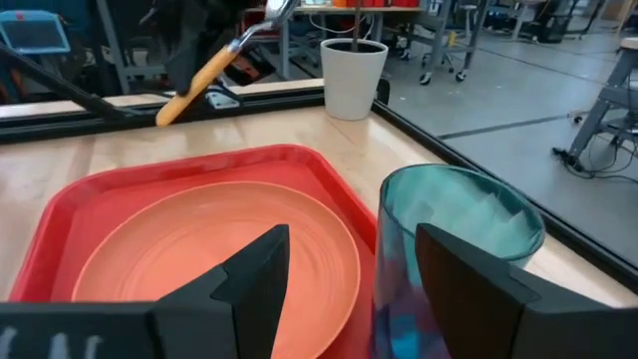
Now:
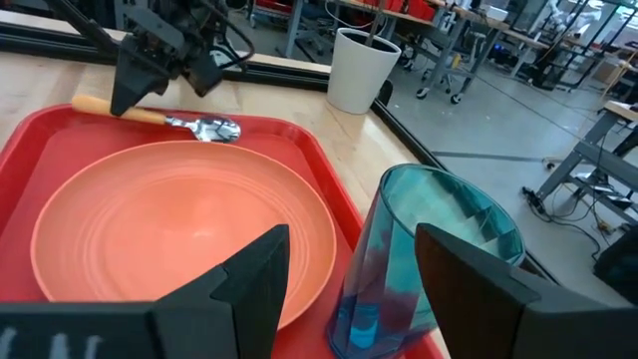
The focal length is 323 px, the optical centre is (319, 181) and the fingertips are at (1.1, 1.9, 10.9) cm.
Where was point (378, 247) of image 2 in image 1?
[392, 257]
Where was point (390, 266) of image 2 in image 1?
[411, 274]
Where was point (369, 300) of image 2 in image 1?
[397, 313]
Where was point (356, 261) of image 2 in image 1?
[377, 273]
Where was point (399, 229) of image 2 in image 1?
[406, 235]
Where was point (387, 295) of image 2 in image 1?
[418, 305]
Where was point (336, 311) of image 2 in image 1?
[373, 328]
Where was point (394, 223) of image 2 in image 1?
[399, 233]
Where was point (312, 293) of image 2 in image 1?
[344, 312]
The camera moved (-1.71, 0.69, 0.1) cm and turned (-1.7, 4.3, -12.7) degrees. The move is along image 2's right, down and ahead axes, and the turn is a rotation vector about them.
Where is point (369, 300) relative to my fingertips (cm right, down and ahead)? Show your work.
Same point in image 1: (397, 313)
Lens distortion: small
Corrected for the turn = (397, 313) rotated by (1.7, -4.3, 12.7) degrees = (342, 311)
Disparity in x = 342 − 369 = -27 px
Pixels from centre = 342 − 319 = 23 px
Depth = (focal length × move right − pixels from centre × move ahead) ÷ disparity = (323 × (-1.71) − 23 × 0.1) ÷ (-27) = (-552.33 − 2.3) ÷ (-27) = -554.63 ÷ (-27) = 20.5 cm
Right of the camera = (x − centre x) × depth ÷ focal length = (369 − 319) × 20.5 ÷ 323 = 3.2 cm
Down from the camera = (y − centre y) × depth ÷ focal length = (300 − 181) × 20.5 ÷ 323 = 7.6 cm
Offset = (right, down, depth) − fingertips = (3.2, 7.6, 20.5) − (1.1, 1.9, 10.9) = (2.1, 5.7, 9.6) cm
Between the fingers? no
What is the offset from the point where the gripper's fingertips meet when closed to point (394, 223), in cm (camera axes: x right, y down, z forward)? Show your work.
Same point in image 1: (399, 233)
Lens distortion: small
Corrected for the turn = (399, 233) rotated by (1.7, -4.3, 12.7) degrees = (362, 236)
Disparity in x = 362 − 394 = -32 px
Pixels from centre = 362 − 319 = 43 px
Depth = (focal length × move right − pixels from centre × move ahead) ÷ disparity = (323 × (-1.71) − 43 × 0.1) ÷ (-32) = (-552.33 − 4.3) ÷ (-32) = -556.63 ÷ (-32) = 17.4 cm
Right of the camera = (x − centre x) × depth ÷ focal length = (394 − 319) × 17.4 ÷ 323 = 4.0 cm
Down from the camera = (y − centre y) × depth ÷ focal length = (223 − 181) × 17.4 ÷ 323 = 2.3 cm
Offset = (right, down, depth) − fingertips = (4.0, 2.3, 17.4) − (1.1, 1.9, 10.9) = (2.9, 0.4, 6.5) cm
Between the fingers? no
